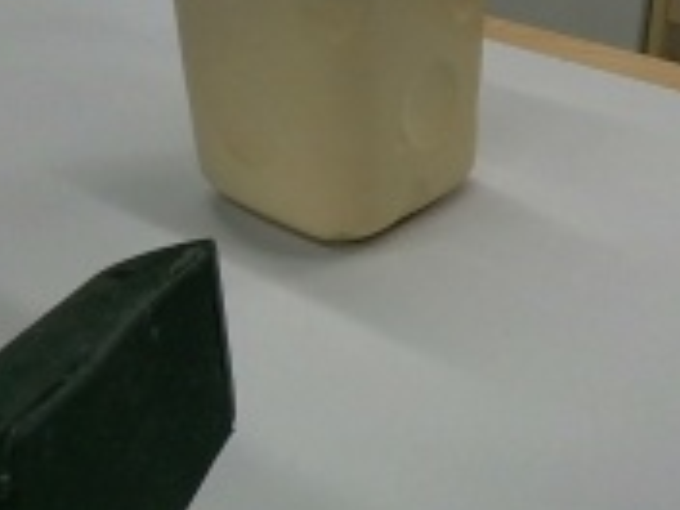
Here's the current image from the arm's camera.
The cup at 326,40 or point 71,48: which one is nearer the camera?
a) the cup at 326,40
b) point 71,48
a
Which one is farther, camera-wise: point 531,102 or point 585,295?
a) point 531,102
b) point 585,295
a
I want to know how far point 202,307 is from the cup at 326,40.
a) 164 mm
b) 81 mm
c) 333 mm
a
What's the distance to point 639,488 from the camera position?
a) 48 mm
b) 96 mm
c) 24 mm
d) 193 mm
d
